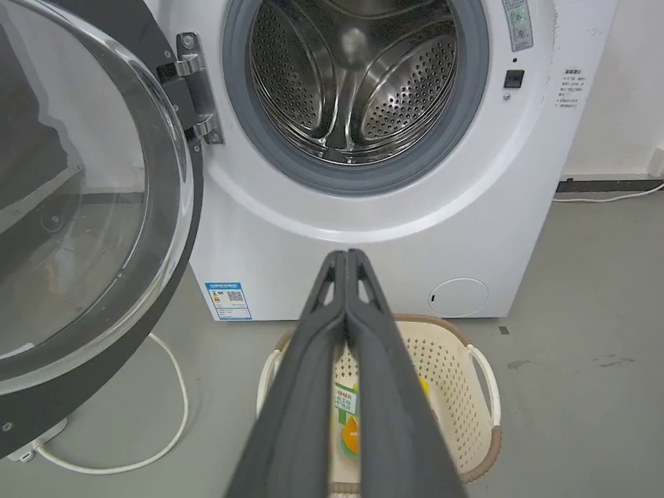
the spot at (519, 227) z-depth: 0.53 meters
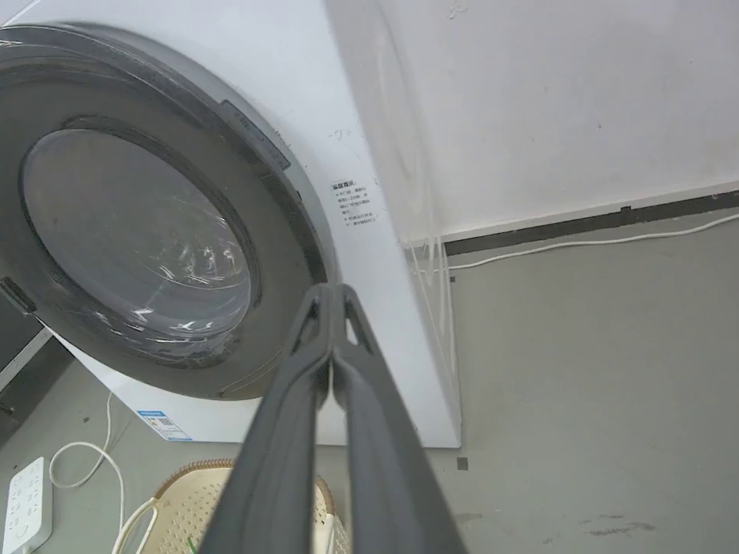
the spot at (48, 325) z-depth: 0.50 meters
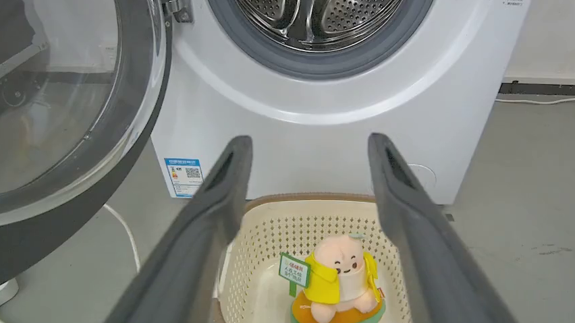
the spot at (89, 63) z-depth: 0.38 meters
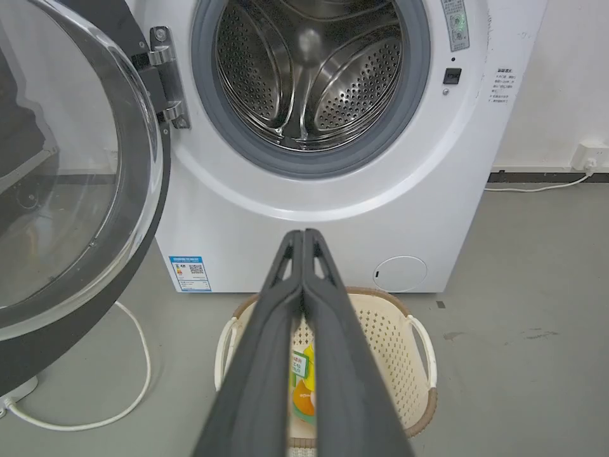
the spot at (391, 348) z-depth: 0.54 meters
